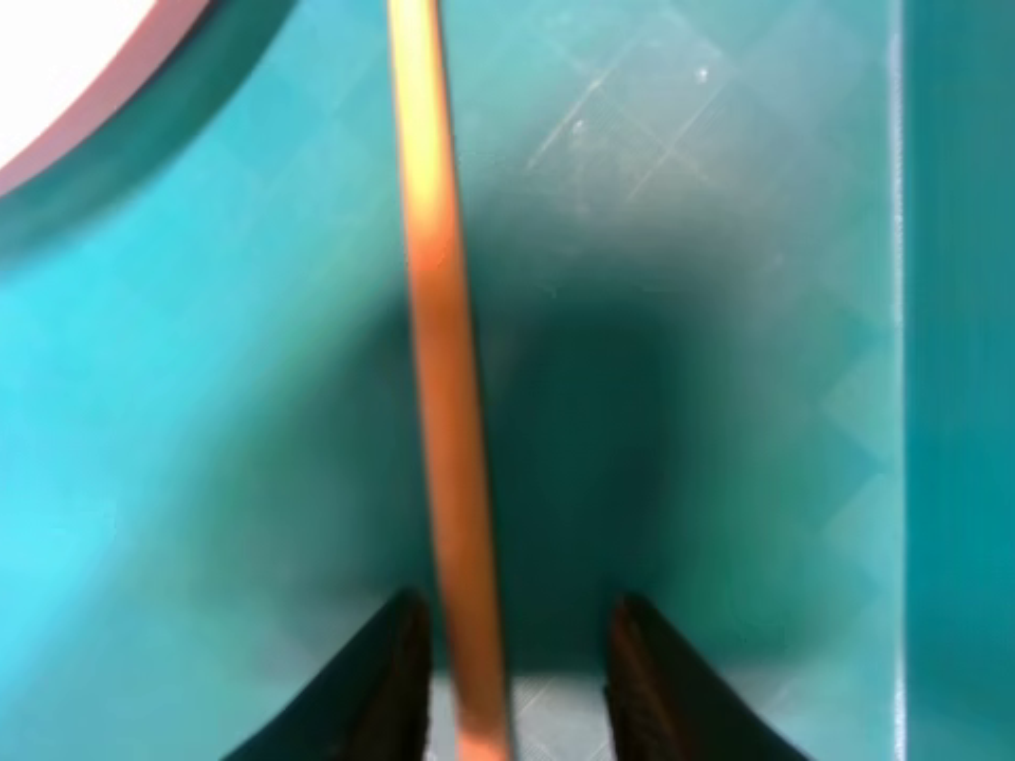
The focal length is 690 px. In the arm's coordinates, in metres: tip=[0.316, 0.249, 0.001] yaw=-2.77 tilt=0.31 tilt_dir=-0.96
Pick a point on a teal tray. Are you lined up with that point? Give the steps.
Teal tray: pixel (791, 182)
Going straight down, the gripper lands at: (516, 622)
Error right in the picture ~ 0.035 m
Error up in the picture ~ 0.060 m
Picture right, in the arm's axes = (cos(yaw), sin(yaw)) = (cos(-2.77), sin(-2.77)) = (-0.932, -0.363)
Picture up, in the arm's axes = (-sin(yaw), cos(yaw)) = (0.363, -0.932)
Move = error right * picture right + error up * picture up = 0.035 * (-0.932, -0.363) + 0.060 * (0.363, -0.932) = (-0.011, -0.069) m
Target = tip + move = (0.316, 0.249) + (-0.011, -0.069) = (0.305, 0.180) m
Length of the move = sqrt((-0.011)**2 + (-0.069)**2) = 0.070 m
Lined up (within 0.02 m)? 0.070 >= 0.02, so no
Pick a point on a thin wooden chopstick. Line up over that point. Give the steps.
Thin wooden chopstick: pixel (440, 299)
Going straight down, the gripper lands at: (516, 622)
Error right in the picture ~ -0.010 m
Error up in the picture ~ 0.045 m
Picture right, in the arm's axes = (cos(yaw), sin(yaw)) = (cos(-2.77), sin(-2.77)) = (-0.932, -0.363)
Picture up, in the arm's axes = (-sin(yaw), cos(yaw)) = (0.363, -0.932)
Move = error right * picture right + error up * picture up = -0.010 * (-0.932, -0.363) + 0.045 * (0.363, -0.932) = (0.026, -0.038) m
Target = tip + move = (0.316, 0.249) + (0.026, -0.038) = (0.342, 0.211) m
Length of the move = sqrt(0.026**2 + (-0.038)**2) = 0.046 m
Lined up already (within 0.02 m)? 0.046 >= 0.02, so no
